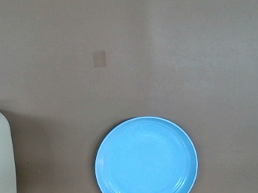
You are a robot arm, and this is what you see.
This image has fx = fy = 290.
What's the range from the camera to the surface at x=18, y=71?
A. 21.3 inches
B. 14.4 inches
A
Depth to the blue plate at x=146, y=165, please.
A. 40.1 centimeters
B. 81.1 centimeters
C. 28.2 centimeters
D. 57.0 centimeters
D
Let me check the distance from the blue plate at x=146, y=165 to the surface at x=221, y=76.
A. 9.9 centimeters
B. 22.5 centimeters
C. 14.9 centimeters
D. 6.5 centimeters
B
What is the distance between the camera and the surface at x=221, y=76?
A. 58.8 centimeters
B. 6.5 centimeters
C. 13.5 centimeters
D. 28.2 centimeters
A
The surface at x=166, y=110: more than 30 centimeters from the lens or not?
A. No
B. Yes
B
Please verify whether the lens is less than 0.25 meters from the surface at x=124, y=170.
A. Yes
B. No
B
